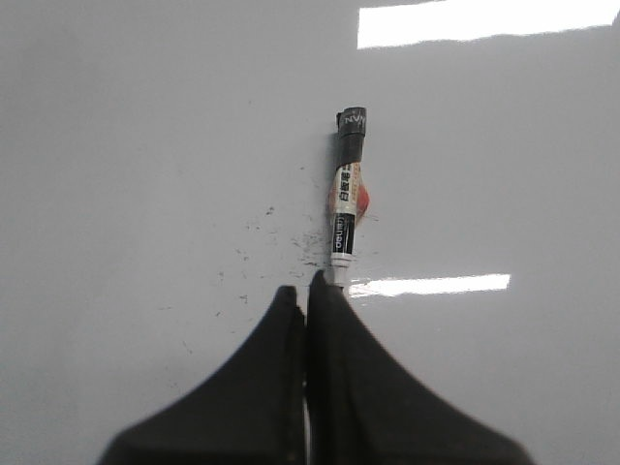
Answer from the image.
1. Say the depth of the surface at 121,119. In metres, please.
0.376 m, roughly.
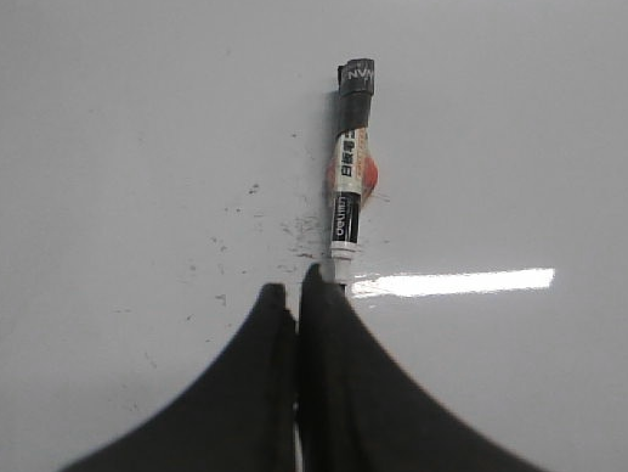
2. Say the depth of the surface at 250,416. In metres, please.
0.073 m, roughly.
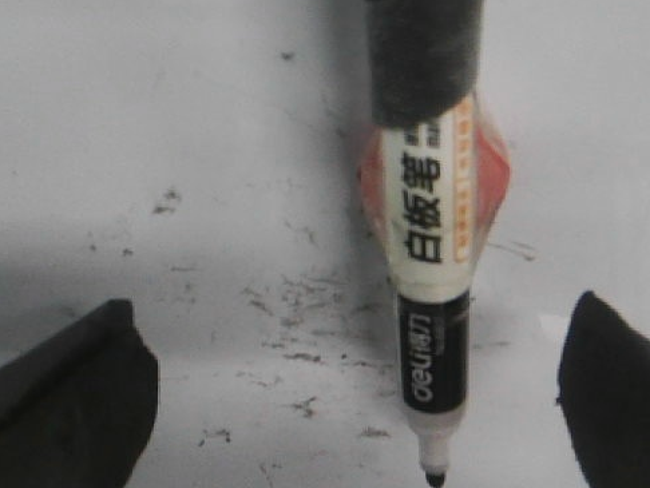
3. Say the depth of the surface at 150,139. In metres, please.
0.134 m, roughly.
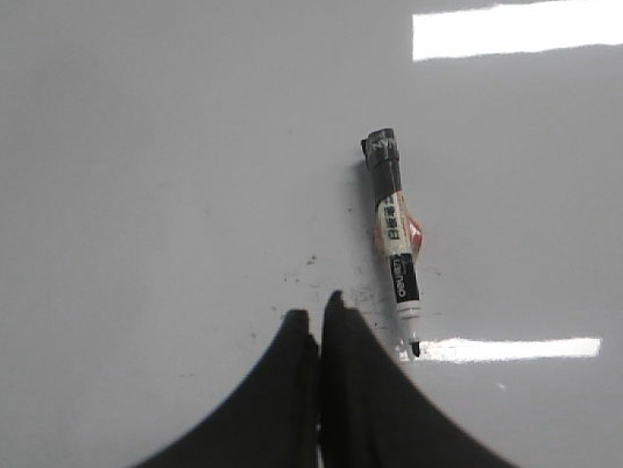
4. Say the depth of the surface at 91,132. In metres, please.
0.402 m, roughly.
